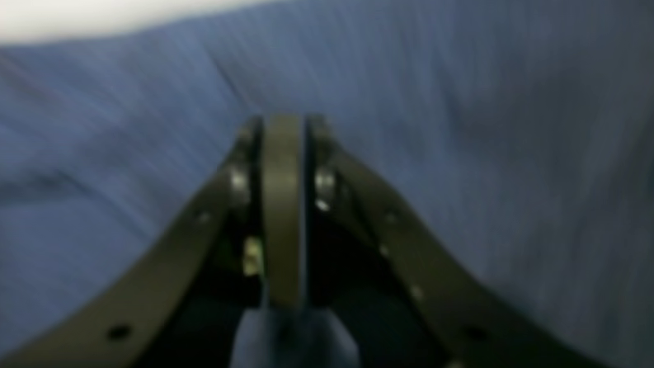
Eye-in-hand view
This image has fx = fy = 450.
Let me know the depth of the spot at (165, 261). 7.2 centimeters.
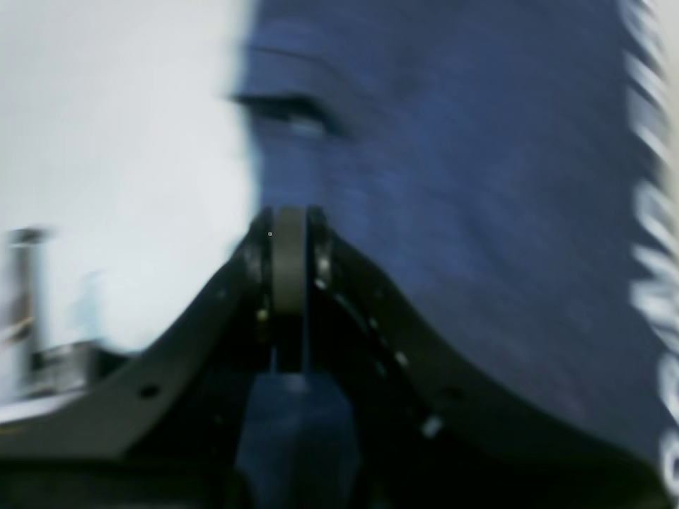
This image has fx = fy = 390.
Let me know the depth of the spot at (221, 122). 21.3 centimeters.
